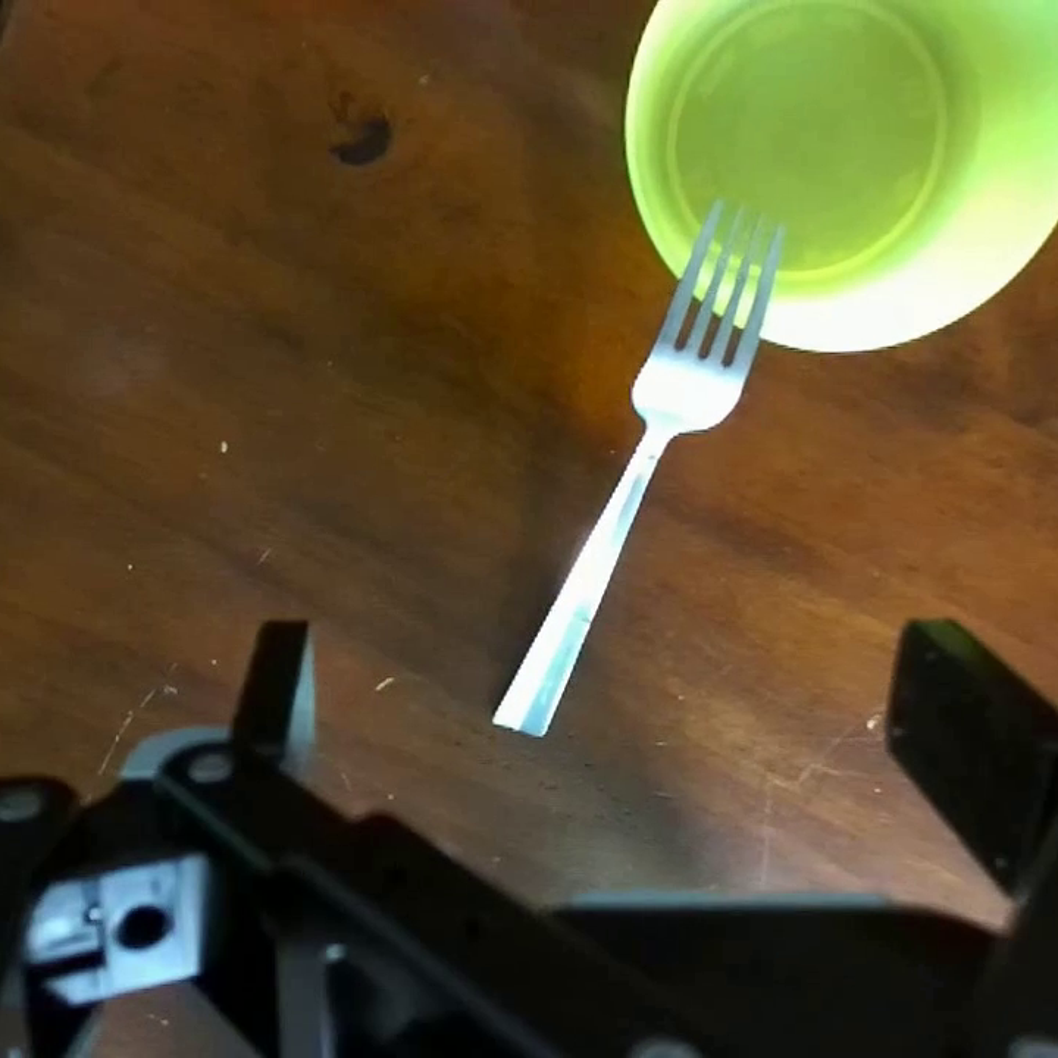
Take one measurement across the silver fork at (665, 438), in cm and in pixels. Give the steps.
True span ~ 18.3 cm
Edges: (537, 735), (760, 219)
Apparent span = sqrt((760 - 537)**2 + (735 - 219)**2) = 562 px
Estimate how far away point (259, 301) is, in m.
0.348
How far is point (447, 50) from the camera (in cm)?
32.8
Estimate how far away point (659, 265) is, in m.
0.338
